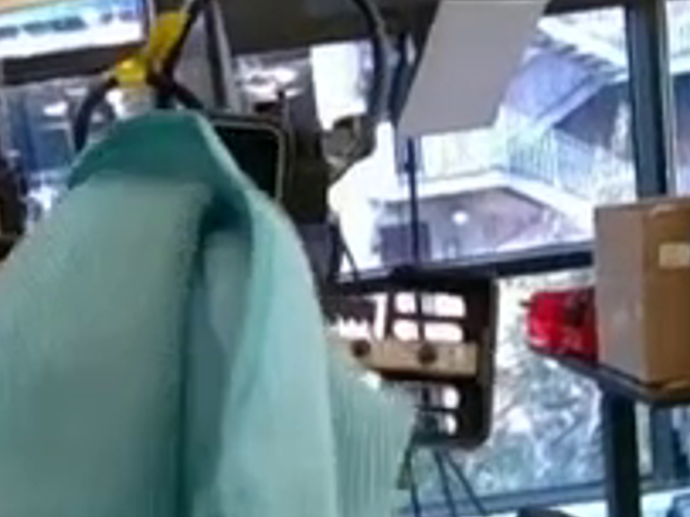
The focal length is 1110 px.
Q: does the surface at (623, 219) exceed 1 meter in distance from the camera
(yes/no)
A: yes
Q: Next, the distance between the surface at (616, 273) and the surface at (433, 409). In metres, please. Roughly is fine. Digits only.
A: 2.3
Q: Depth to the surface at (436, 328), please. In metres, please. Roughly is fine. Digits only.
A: 0.4
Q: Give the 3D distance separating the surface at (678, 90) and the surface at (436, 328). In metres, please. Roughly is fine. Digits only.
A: 3.6
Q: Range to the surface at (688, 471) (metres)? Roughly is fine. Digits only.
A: 3.8
